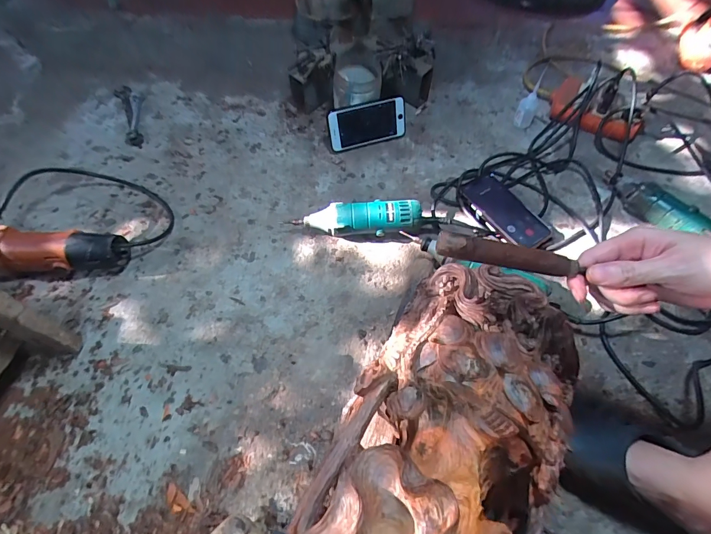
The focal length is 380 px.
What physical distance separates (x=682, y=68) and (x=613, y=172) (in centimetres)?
43.2

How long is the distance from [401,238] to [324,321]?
0.193m

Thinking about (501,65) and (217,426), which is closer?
(217,426)

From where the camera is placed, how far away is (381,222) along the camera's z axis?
24.26 inches

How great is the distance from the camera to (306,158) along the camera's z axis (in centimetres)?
75.9

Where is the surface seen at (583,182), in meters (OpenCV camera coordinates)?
(0.434, -0.160, 0.721)

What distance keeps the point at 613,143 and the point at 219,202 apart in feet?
2.595

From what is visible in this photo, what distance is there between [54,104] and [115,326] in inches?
25.11

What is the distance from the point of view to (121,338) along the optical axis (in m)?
0.562

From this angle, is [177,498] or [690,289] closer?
[690,289]

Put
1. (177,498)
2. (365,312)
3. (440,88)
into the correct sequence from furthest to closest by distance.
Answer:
(440,88) > (365,312) > (177,498)

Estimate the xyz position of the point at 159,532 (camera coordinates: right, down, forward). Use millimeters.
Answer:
(-226, 306, 437)

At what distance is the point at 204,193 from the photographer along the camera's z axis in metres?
0.710

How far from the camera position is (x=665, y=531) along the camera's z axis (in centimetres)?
44.4

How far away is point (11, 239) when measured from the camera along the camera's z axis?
1.932 feet

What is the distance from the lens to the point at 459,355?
0.319 meters

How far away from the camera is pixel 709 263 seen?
289mm

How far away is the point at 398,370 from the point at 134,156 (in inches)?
28.52

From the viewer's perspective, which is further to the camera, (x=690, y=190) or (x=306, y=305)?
(x=690, y=190)

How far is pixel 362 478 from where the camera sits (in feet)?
0.877

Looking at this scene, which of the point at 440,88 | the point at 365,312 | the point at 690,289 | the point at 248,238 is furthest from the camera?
the point at 440,88

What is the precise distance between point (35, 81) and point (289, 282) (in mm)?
865

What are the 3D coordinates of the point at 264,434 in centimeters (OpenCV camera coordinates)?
(-11.7, 21.5, 48.7)
